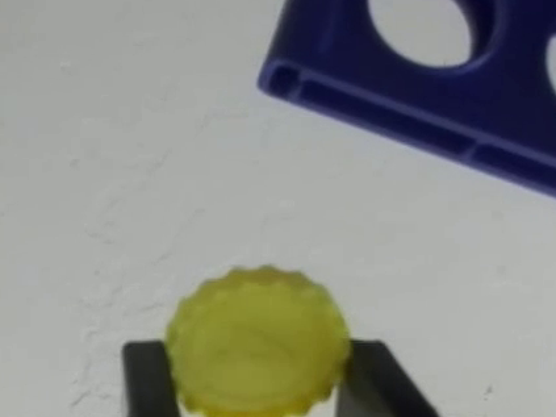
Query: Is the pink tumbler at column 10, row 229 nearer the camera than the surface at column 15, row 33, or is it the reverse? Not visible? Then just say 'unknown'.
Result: unknown
Query: Locate the yellow disc with one point. Not visible? Then just say 'unknown'.
Result: column 259, row 341
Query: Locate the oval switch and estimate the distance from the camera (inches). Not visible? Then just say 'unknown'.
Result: unknown
